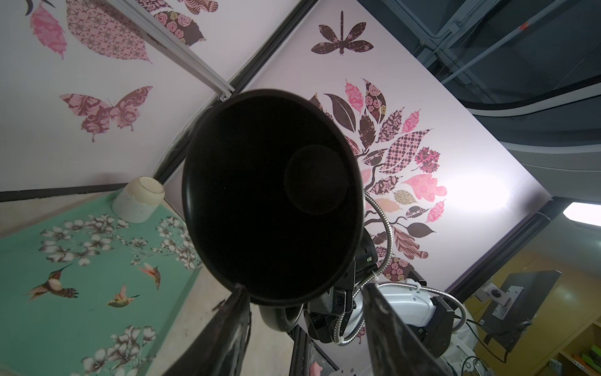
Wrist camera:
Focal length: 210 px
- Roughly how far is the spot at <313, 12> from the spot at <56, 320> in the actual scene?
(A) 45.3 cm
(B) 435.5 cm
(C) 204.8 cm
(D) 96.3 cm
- (D) 96.3 cm
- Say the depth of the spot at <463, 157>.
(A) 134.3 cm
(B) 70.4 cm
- (B) 70.4 cm
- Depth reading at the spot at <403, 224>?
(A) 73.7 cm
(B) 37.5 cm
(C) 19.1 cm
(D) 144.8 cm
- (A) 73.7 cm
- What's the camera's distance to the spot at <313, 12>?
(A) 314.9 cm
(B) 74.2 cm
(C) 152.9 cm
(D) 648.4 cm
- (B) 74.2 cm
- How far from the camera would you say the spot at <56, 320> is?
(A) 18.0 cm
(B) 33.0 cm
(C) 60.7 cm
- (B) 33.0 cm
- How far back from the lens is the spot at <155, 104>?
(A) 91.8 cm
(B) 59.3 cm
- (B) 59.3 cm
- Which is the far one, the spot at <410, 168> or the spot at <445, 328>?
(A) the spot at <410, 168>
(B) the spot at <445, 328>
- (A) the spot at <410, 168>
